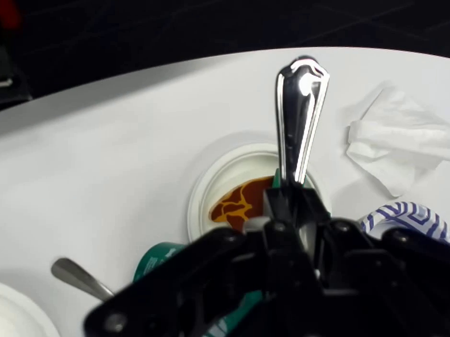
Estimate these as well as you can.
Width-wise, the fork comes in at 1.9 cm.
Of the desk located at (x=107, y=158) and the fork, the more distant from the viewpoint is the desk.
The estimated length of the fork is 5.3 cm.
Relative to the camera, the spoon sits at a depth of 31.6 cm.
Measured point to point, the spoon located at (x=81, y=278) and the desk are 11.1 cm apart.
